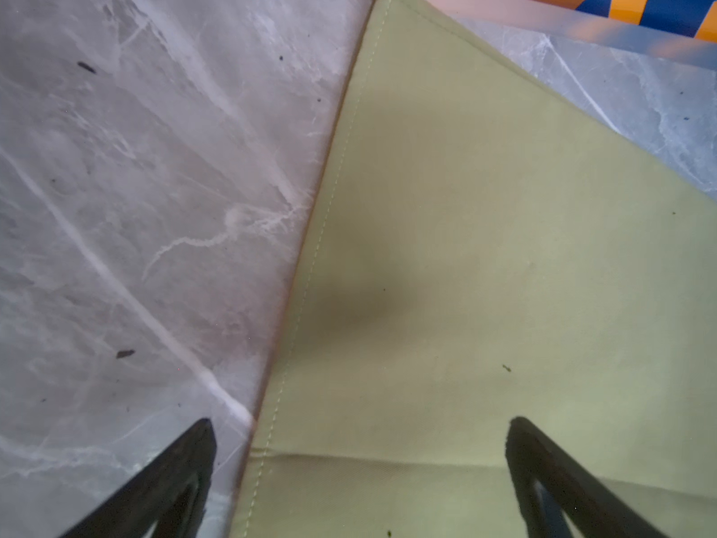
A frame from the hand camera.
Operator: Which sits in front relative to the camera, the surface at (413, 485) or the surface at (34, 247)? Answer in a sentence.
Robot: The nearer to the camera, of the surface at (413, 485) and the surface at (34, 247), is the surface at (34, 247).
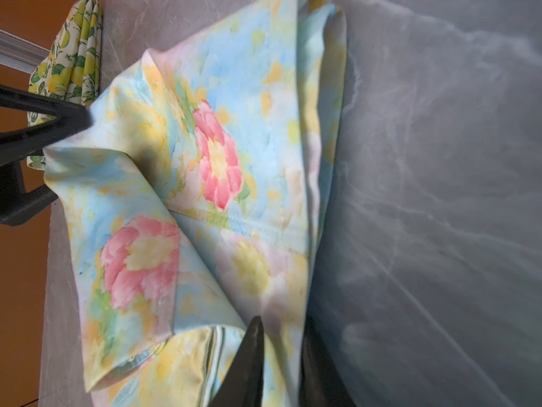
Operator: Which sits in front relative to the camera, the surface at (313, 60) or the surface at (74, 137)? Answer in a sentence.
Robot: The nearer to the camera, of the surface at (313, 60) and the surface at (74, 137), is the surface at (313, 60).
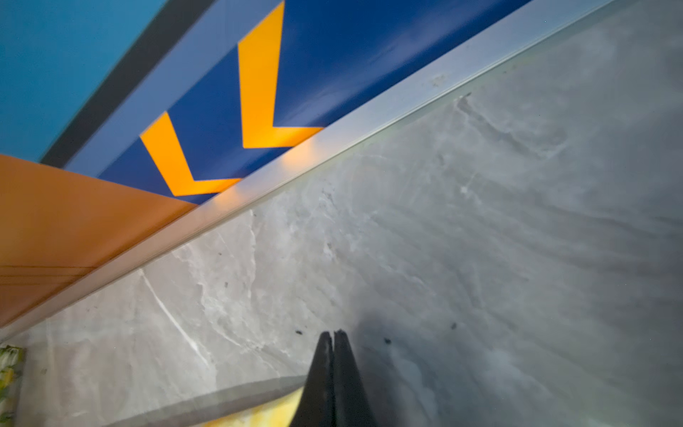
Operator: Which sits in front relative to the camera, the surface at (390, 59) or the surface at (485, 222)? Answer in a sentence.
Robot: The nearer to the camera, of the surface at (390, 59) and the surface at (485, 222), is the surface at (485, 222).
